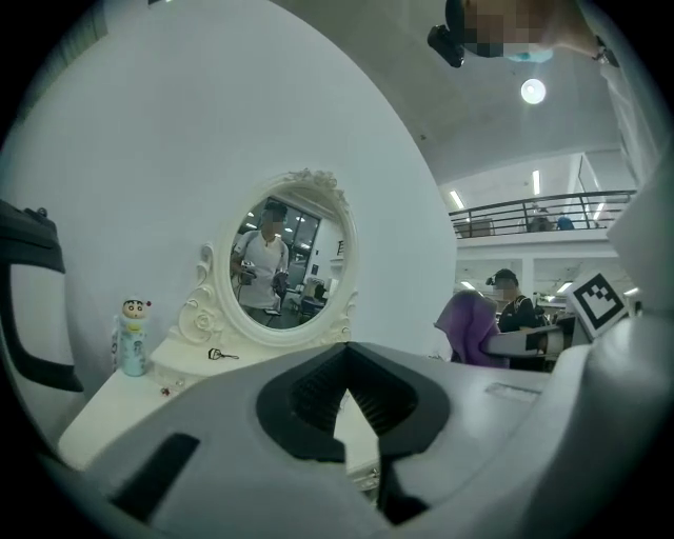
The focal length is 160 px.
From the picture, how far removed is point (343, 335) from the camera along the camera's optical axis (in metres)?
0.688

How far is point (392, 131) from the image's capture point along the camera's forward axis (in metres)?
0.963

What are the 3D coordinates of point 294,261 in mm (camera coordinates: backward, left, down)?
(-615, 188, -25)

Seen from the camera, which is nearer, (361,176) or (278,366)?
(278,366)

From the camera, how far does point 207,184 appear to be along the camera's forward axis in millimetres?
394

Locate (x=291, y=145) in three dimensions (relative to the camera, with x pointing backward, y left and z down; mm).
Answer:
(-542, 208, -501)

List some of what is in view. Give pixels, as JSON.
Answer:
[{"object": "mirror", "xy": [283, 267]}]

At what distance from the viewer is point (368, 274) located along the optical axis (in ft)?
2.527

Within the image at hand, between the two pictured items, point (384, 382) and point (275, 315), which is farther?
point (275, 315)

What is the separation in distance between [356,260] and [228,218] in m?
0.535

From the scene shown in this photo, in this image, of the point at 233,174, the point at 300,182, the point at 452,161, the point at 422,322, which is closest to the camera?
the point at 233,174

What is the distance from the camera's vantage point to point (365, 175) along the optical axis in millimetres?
771

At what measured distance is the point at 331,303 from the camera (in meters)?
0.685

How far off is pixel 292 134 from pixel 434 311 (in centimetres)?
158.5

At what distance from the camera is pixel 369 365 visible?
3.23 inches

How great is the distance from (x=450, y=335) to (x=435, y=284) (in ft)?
4.152

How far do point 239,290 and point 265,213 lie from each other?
0.958ft

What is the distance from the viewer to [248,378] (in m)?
0.062
